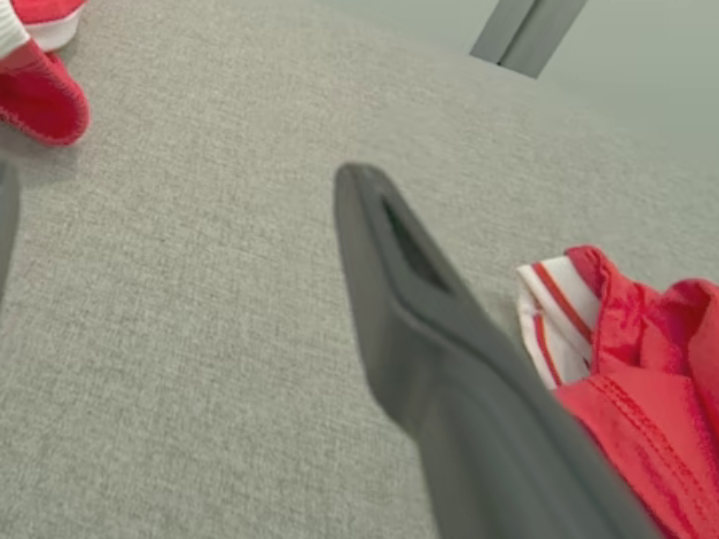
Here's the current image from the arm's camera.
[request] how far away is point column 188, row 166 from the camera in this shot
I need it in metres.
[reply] around 0.295 m
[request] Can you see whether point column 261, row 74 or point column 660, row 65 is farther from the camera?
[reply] point column 660, row 65
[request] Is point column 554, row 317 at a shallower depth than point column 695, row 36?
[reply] yes
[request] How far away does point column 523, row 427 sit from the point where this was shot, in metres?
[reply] around 0.077 m
